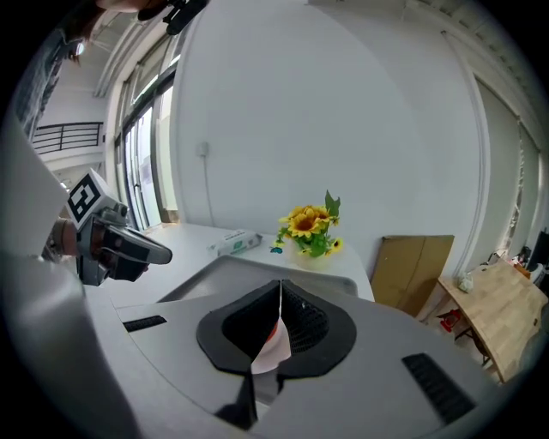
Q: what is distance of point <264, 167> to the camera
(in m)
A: 0.658
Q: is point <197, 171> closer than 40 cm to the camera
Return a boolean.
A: False
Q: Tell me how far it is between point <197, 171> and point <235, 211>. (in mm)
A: 405
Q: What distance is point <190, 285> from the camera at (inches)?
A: 10.4
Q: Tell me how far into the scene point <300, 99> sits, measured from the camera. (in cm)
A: 50.4
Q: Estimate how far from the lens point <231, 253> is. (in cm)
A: 42.2
